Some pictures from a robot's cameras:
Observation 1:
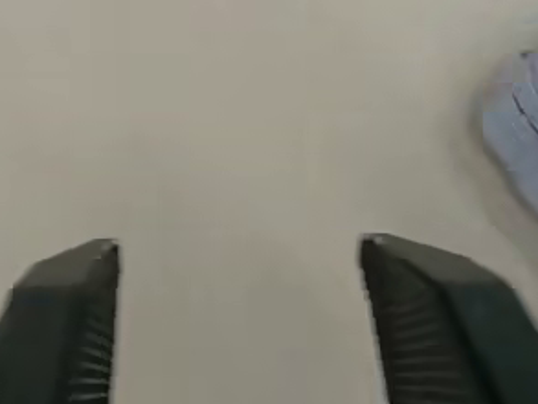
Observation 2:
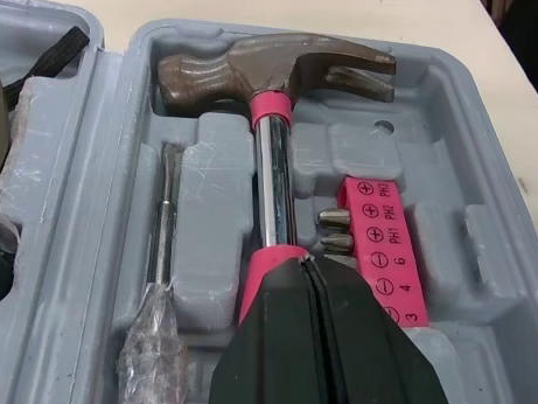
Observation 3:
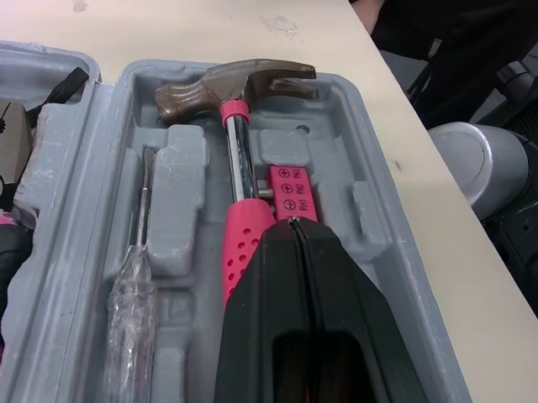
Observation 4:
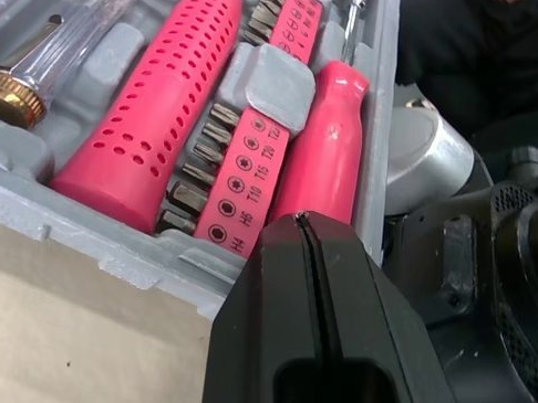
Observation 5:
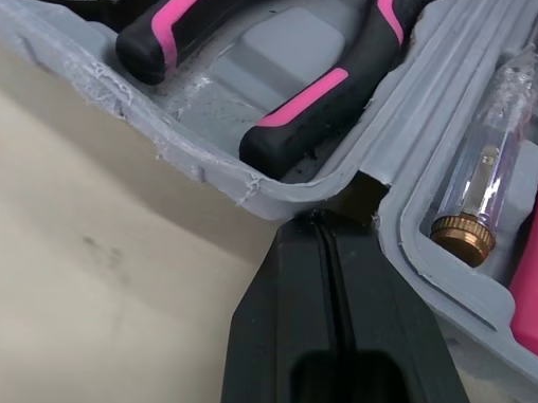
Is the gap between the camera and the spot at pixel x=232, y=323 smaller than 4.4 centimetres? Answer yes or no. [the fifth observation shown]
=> no
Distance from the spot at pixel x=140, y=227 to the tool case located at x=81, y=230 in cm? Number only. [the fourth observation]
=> 1.2
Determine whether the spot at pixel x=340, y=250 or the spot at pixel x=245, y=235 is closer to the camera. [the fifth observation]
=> spot at pixel x=340, y=250
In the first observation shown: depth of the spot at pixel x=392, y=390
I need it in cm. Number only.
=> 8.9
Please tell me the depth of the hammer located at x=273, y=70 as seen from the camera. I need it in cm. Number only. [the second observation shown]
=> 14.9
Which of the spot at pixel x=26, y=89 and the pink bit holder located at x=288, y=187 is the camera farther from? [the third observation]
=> spot at pixel x=26, y=89
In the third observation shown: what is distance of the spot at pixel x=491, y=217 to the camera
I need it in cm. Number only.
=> 28.8
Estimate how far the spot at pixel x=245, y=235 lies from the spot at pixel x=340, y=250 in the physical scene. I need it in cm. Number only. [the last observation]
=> 3.3
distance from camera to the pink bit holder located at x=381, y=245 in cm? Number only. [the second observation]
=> 12.3
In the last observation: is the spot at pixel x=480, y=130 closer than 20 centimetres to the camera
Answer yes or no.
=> yes
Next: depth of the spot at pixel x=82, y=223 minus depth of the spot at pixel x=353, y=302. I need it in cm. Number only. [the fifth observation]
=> 3.8
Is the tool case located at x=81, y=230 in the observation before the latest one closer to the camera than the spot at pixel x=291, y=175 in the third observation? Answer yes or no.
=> yes
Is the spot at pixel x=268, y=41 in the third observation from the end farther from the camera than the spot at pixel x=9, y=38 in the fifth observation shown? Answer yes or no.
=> yes
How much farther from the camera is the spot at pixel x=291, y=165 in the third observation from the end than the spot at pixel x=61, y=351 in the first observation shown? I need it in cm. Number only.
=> 7.6
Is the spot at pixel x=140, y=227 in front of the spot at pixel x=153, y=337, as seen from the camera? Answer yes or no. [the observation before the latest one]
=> yes
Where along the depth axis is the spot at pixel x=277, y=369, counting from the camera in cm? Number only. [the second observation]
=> 6.0
